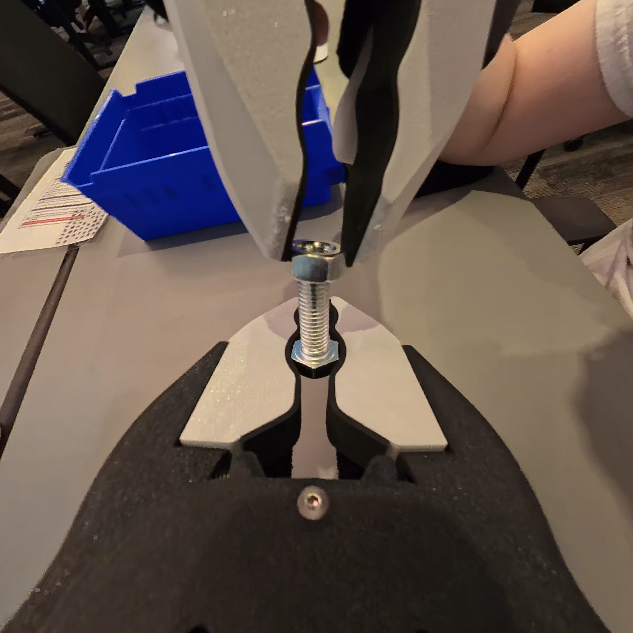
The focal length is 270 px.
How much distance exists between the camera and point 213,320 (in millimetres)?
288

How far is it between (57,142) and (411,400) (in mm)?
3512

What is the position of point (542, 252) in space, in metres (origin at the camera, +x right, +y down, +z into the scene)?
(0.225, -0.064, 0.265)

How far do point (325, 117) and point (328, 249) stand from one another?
341mm

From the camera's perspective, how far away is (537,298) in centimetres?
24.3

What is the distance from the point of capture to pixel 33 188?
0.489 metres

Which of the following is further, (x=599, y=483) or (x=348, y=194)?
(x=599, y=483)

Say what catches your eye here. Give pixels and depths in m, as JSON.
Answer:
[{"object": "printed paper sheet", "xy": [51, 212], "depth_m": 0.440}, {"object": "silver bolt", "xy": [313, 318], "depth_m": 0.083}, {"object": "blue bin", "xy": [164, 171], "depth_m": 0.276}, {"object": "grey table", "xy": [479, 308], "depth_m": 0.248}, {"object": "hex nut", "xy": [316, 270], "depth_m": 0.071}]

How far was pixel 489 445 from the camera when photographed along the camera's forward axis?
6.4 centimetres

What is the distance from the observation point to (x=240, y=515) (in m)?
0.047

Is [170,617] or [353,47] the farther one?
[353,47]

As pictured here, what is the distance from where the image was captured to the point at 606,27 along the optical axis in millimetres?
200

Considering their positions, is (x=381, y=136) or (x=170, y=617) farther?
(x=381, y=136)

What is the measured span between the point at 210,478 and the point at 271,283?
25.5cm

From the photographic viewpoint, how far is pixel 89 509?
0.167 ft

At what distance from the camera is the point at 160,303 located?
31.1 cm

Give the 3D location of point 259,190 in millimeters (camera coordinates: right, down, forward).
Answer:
(-12, -28, 58)

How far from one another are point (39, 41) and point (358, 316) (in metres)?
1.420
